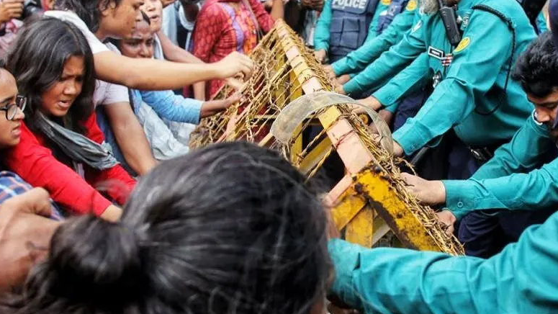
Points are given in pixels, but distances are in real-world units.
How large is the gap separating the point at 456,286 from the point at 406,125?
7.13ft

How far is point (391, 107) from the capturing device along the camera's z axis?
514 centimetres

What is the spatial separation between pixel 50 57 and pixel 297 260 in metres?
2.23

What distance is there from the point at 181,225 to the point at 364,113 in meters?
1.40

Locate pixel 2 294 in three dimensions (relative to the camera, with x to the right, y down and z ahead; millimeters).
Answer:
(-444, 222, 1247)

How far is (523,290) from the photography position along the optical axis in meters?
1.51

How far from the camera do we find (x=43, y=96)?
3190mm

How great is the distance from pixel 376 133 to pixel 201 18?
13.4 ft

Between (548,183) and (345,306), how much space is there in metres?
1.54

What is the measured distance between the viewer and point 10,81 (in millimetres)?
2943

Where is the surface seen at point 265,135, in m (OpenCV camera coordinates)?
(-0.06, -0.10, 3.53)

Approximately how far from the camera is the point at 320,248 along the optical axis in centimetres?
128

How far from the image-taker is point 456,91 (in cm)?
374

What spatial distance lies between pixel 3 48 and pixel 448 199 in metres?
3.31

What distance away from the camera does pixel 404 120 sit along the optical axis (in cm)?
548

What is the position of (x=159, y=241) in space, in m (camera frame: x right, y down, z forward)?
(-0.18, 0.13, 1.15)

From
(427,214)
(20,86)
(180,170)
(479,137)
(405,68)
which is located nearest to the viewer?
(180,170)

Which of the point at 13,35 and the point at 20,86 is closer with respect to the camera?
the point at 20,86

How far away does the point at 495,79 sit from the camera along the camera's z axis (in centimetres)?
383

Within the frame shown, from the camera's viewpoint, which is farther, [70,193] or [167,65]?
[167,65]

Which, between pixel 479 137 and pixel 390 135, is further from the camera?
pixel 479 137

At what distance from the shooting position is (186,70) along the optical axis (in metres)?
3.49

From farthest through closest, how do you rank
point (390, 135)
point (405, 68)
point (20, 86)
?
point (405, 68) > point (20, 86) > point (390, 135)
